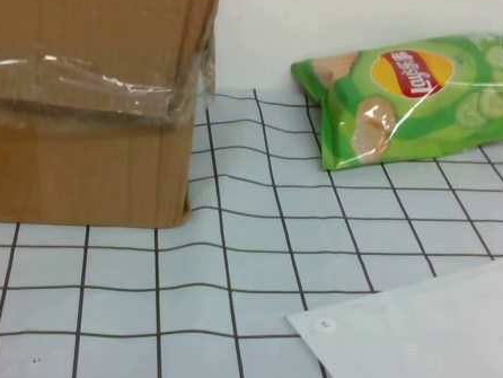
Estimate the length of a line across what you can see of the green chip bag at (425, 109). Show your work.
True size ≈ 9.9 cm
Opposite edges: (413, 42), (434, 157)
Size in pixels = √((434 − 413)² + (157 − 42)²) = 117 px
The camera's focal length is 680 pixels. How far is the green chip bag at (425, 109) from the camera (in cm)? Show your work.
Distance = focal length × true size / size in pixels = 680 × 9.9 / 117 = 57.5 cm
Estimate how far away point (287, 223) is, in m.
0.501
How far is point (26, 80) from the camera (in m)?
0.389
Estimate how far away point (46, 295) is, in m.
0.427
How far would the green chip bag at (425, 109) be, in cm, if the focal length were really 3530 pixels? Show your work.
Distance = focal length × true size / size in pixels = 3530 × 9.9 / 117 = 298.7 cm
